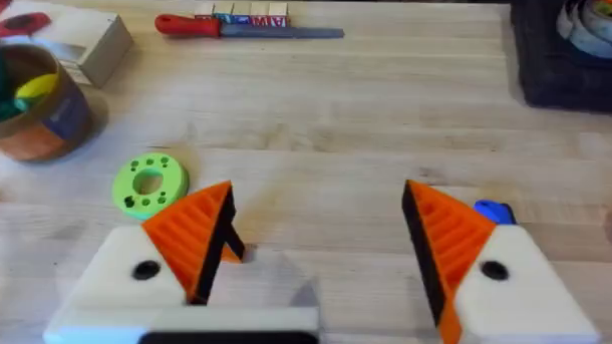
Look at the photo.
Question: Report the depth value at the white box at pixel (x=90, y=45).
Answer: Approximately 53.9 cm

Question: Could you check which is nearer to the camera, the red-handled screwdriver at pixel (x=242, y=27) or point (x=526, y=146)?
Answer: Point (x=526, y=146)

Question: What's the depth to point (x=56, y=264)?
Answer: Approximately 43.7 cm

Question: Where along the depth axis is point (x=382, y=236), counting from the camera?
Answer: Approximately 43.9 cm

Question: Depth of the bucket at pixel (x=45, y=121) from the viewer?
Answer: Approximately 44.5 cm

